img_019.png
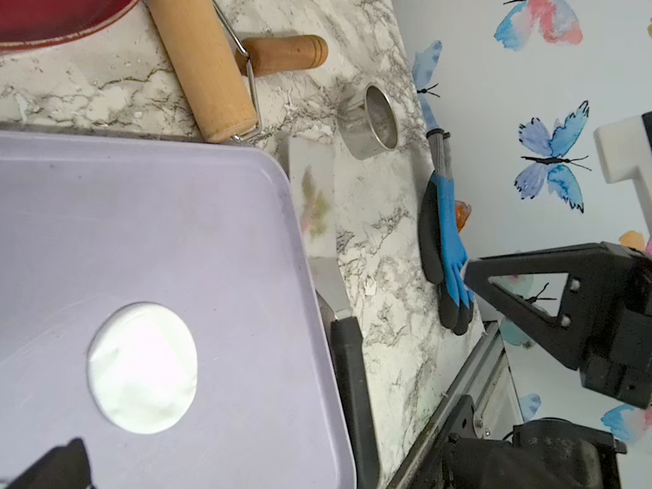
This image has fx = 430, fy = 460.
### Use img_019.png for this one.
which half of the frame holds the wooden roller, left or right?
Left.

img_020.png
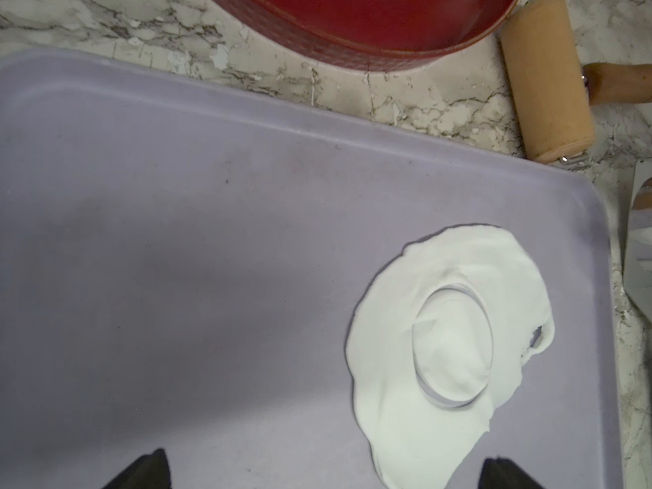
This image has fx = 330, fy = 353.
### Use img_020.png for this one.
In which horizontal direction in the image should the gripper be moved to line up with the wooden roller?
Right.

